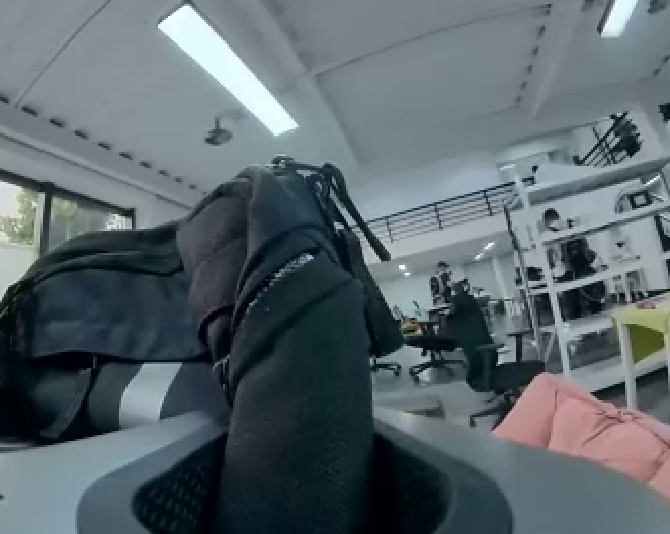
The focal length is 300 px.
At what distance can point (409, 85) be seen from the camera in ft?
7.862

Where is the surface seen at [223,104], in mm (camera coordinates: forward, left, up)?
(2132, 859, 1292)

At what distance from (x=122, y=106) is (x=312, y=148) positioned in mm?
1827

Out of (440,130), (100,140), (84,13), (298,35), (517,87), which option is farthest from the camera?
(440,130)

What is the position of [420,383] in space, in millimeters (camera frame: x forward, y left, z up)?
(3312, -967, -1305)

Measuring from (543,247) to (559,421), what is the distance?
2.128 metres

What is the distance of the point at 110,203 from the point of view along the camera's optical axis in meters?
2.590

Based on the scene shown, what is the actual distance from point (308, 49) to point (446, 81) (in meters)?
1.314

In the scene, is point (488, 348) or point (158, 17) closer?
point (158, 17)

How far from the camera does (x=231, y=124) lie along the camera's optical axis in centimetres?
239.6

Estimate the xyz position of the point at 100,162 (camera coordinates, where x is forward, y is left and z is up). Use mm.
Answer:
(2135, 2033, 913)

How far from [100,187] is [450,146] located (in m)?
3.629

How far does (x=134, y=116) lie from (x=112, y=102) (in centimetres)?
23.0

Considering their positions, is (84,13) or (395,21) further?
(395,21)

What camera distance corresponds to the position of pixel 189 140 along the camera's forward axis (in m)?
2.452

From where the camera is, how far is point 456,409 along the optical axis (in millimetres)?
2818

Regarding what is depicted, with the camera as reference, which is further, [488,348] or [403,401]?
[403,401]

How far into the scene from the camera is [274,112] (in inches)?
74.16

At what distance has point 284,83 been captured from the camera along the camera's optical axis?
2.073 metres

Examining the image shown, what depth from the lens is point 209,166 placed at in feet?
9.696

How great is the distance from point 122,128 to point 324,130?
1822 millimetres

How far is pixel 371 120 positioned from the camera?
9.154ft

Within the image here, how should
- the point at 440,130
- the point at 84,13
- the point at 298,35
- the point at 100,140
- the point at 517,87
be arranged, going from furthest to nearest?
the point at 440,130
the point at 517,87
the point at 100,140
the point at 298,35
the point at 84,13
